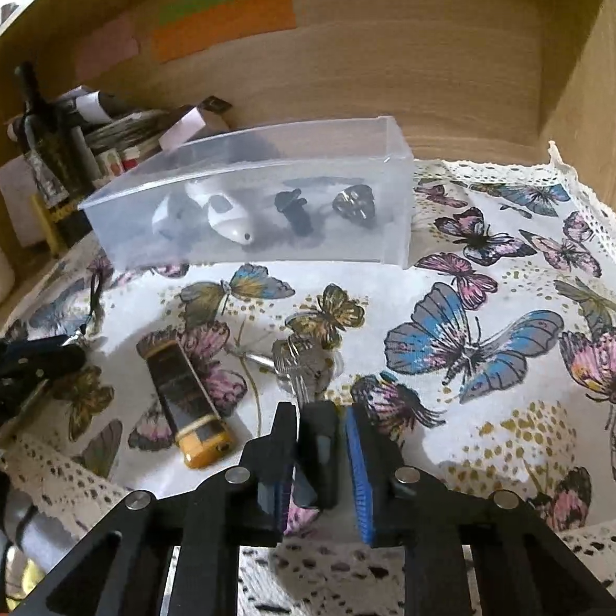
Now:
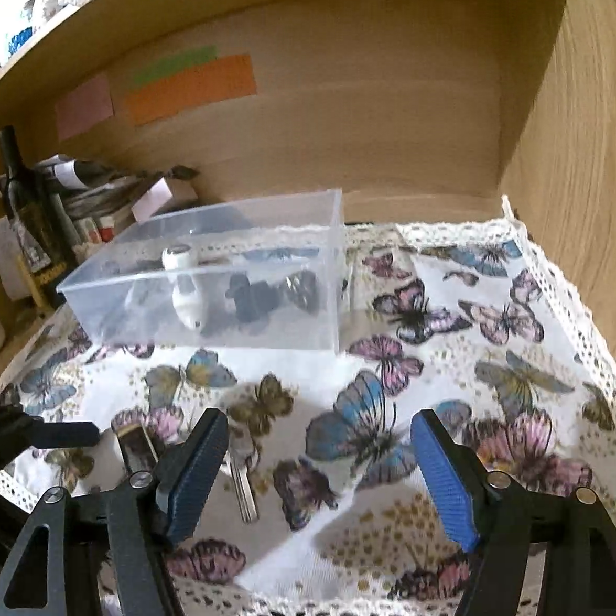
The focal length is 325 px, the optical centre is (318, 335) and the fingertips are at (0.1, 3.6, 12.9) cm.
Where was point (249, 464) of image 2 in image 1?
[318, 380]
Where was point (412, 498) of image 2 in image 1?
[527, 407]
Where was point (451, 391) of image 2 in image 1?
[539, 303]
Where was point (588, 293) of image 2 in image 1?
out of view
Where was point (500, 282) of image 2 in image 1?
[553, 221]
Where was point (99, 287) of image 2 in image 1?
[131, 195]
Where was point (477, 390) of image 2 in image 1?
[564, 304]
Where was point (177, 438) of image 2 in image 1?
[223, 356]
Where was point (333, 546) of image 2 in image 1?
[451, 468]
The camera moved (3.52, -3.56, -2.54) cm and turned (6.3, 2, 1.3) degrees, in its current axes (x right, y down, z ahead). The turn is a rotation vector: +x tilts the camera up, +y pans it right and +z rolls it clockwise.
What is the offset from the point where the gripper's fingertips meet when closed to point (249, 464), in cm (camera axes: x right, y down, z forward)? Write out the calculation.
Match in image 1: (318, 380)
Lens distortion: too large to triangulate
Estimated depth ≈ 17.1 cm
Right of the camera ≈ -4.0 cm
Down from the camera ≈ 7.3 cm
Offset = (right, down, depth) − fingertips = (-4.0, 7.3, 17.1) − (0.1, 3.6, 12.9) = (-4.1, 3.7, 4.2) cm
Between the fingers? no
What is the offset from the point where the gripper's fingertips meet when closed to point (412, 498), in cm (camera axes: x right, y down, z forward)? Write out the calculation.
Match in image 1: (527, 407)
Lens distortion: too large to triangulate
Estimated depth ≈ 12.8 cm
Right of the camera ≈ 4.2 cm
Down from the camera ≈ 7.3 cm
Offset = (right, down, depth) − fingertips = (4.2, 7.3, 12.8) − (0.1, 3.6, 12.9) = (4.1, 3.7, -0.1) cm
Between the fingers? no
